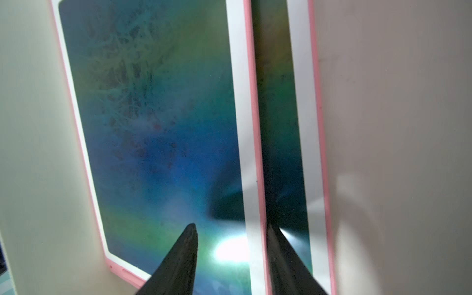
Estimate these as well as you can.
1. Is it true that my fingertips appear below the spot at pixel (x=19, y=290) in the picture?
No.
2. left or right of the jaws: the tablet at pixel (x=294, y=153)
Should be right.
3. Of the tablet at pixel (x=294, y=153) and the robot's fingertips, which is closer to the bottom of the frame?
The robot's fingertips are closer to the bottom edge than the tablet at pixel (x=294, y=153).
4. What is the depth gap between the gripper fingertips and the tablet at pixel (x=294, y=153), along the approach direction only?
10 millimeters ahead.
